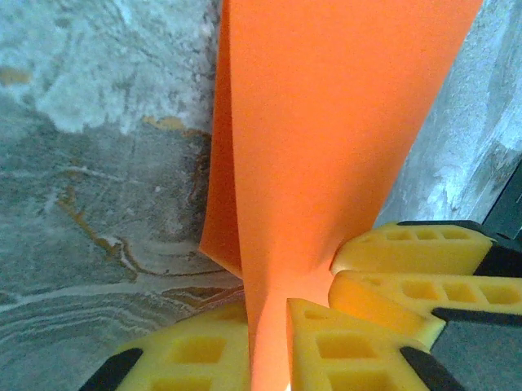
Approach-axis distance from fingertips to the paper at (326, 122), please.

0.017 m.

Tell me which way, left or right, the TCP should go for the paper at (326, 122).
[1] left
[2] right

2

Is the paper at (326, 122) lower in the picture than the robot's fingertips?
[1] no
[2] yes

1

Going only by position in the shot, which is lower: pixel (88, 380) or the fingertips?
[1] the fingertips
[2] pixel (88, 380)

2

